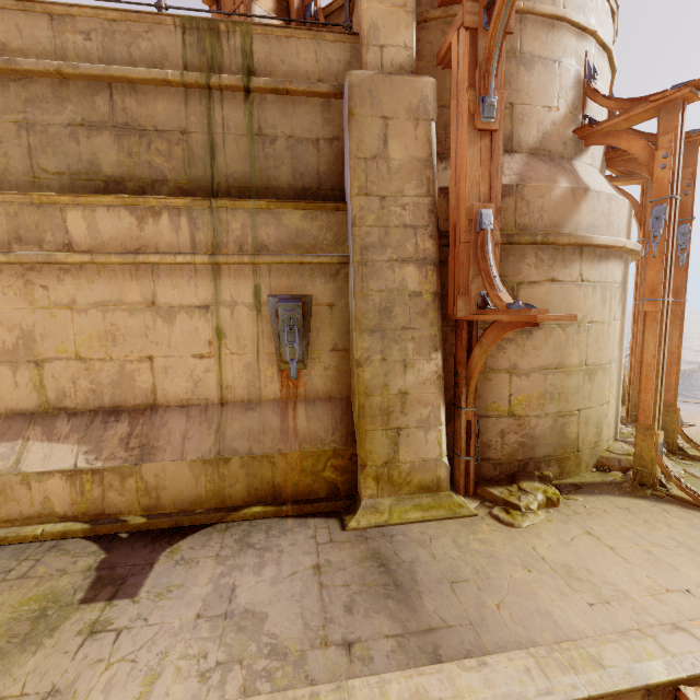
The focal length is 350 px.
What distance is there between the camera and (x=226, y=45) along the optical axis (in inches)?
167

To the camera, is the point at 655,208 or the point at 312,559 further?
the point at 655,208

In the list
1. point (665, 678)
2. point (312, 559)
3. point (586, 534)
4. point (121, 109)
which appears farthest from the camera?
point (121, 109)

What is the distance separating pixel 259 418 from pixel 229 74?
13.9ft

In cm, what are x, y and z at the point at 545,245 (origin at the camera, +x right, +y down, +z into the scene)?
(253, -135, 453)

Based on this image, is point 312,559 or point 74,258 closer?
point 312,559

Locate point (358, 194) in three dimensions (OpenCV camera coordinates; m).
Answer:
(0.10, -1.86, 4.17)

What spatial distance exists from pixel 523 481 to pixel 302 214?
4.44 metres

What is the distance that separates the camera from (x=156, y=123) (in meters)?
4.20

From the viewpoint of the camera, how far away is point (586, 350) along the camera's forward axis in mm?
4922

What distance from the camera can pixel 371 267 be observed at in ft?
13.7

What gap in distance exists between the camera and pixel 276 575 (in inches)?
128

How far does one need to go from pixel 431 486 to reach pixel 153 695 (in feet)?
10.1

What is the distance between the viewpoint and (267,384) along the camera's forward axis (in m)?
4.53

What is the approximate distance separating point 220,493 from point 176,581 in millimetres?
1042

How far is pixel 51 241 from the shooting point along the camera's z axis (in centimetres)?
399

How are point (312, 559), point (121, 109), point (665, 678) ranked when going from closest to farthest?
point (665, 678) → point (312, 559) → point (121, 109)

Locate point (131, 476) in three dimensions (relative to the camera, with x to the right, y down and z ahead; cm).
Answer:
(-249, 144, 399)

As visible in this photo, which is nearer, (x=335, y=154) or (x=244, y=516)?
(x=244, y=516)

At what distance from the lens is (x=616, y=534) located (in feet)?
12.3

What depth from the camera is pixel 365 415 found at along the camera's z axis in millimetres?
4156

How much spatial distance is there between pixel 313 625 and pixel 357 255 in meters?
3.61

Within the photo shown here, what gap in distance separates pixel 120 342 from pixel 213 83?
3280 mm
